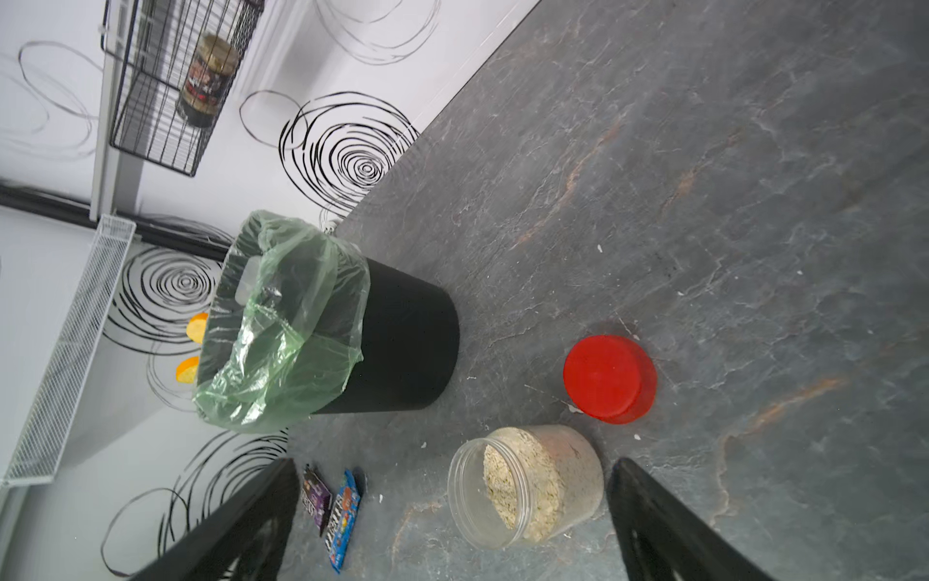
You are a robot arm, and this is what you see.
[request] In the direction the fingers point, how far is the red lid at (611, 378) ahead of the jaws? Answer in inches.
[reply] 5.8
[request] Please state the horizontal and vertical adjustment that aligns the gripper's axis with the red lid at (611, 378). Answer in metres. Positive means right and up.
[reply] 0.127, -0.093
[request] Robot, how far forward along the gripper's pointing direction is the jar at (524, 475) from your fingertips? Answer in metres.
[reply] 0.085
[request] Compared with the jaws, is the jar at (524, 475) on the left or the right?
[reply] right
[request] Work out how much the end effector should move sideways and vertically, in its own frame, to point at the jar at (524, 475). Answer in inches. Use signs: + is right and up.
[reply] 1.8, -4.7
